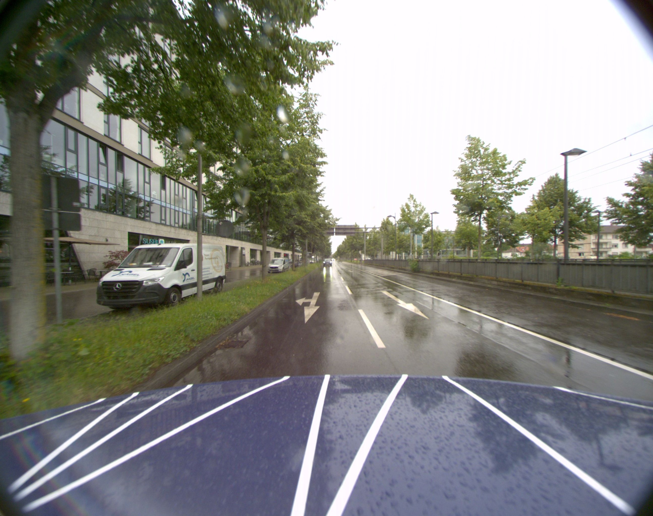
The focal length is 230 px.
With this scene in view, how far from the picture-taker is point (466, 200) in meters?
11.5

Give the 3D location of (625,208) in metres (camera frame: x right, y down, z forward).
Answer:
(31.16, -5.44, 24.01)

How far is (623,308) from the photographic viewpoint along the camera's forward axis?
5805 mm

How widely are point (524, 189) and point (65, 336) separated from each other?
15.7 m

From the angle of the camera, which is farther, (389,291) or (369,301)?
(389,291)

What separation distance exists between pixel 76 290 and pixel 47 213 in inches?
225

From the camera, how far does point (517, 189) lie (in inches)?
437

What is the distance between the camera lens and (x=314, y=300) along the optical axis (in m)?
9.29

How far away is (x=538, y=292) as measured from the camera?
26.9 ft

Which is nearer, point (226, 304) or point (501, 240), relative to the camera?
point (226, 304)

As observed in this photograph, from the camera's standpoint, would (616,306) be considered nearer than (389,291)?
Yes

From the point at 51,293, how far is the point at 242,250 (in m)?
31.1

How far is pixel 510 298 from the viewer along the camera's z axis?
852cm

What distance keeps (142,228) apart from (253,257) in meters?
30.2

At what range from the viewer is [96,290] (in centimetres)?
689

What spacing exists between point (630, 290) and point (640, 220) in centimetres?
2927

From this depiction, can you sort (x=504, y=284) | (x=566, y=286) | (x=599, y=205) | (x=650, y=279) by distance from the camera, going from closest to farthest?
(x=650, y=279) < (x=566, y=286) < (x=504, y=284) < (x=599, y=205)

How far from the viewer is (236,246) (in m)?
40.0

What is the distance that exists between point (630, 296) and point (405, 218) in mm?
16511

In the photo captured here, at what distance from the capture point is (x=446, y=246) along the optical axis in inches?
2464

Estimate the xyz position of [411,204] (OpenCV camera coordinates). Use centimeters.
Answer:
(823, -553, 2250)

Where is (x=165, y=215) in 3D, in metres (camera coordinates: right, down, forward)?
(-16.50, -4.58, 23.27)

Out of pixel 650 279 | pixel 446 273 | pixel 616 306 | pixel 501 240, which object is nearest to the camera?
pixel 650 279
